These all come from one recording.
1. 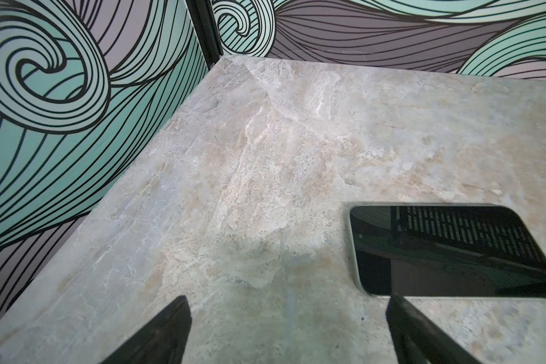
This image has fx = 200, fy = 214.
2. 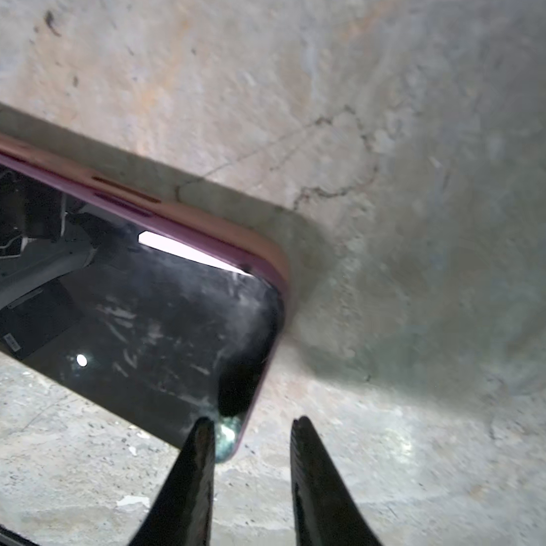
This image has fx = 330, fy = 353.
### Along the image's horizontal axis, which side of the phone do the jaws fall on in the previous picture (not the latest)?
left

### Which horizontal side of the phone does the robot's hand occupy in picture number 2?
right

